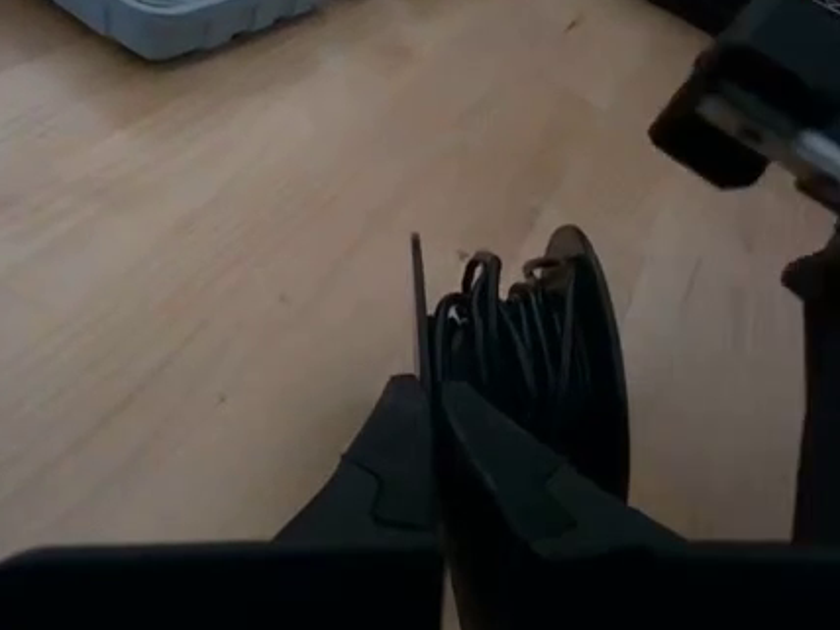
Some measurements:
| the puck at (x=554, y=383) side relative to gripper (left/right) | Right |
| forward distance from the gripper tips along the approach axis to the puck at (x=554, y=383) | 1.4 cm |
